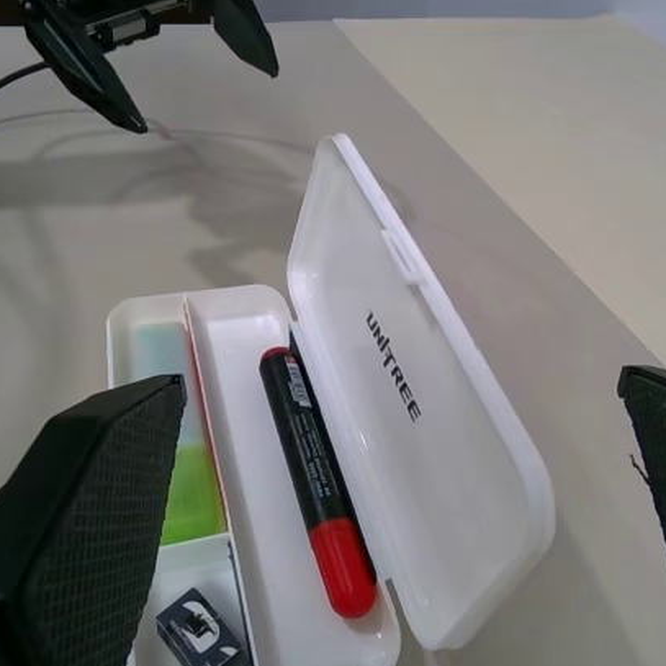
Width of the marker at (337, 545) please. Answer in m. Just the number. 0.019
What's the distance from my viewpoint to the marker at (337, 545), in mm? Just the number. 225
